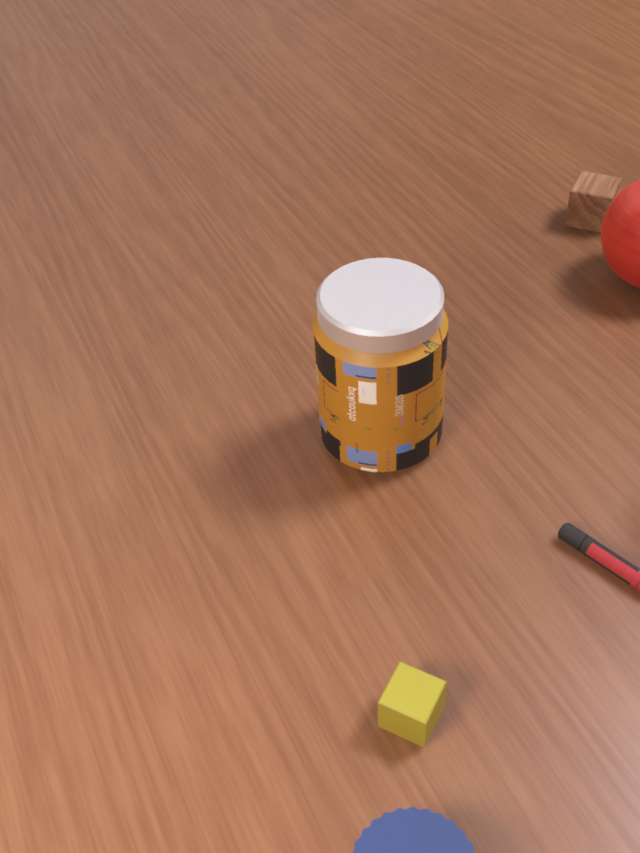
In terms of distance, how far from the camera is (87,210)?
754 mm

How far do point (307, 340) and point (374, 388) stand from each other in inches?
5.87

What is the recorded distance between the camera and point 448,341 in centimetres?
61.6

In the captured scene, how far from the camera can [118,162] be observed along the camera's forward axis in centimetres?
80.7

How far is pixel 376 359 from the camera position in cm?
47.5

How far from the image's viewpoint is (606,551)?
47.8cm

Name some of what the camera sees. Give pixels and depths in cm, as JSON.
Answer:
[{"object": "cube", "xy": [591, 200], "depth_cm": 68.0}]

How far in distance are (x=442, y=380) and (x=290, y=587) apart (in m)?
0.137

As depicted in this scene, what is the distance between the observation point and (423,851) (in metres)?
0.356

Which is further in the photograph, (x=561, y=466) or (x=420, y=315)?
(x=561, y=466)

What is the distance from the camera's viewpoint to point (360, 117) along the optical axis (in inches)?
33.12

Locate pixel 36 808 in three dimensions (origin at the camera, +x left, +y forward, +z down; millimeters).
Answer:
(123, 408, 166)

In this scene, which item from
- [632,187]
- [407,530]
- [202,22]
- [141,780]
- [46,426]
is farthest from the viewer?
[202,22]

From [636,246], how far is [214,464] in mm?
303

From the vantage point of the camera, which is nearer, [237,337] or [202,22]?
[237,337]

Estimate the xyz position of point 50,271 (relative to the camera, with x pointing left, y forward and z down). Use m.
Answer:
(0.199, 0.696, -0.115)

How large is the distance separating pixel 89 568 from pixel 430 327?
21.9 centimetres

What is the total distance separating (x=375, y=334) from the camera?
0.464m
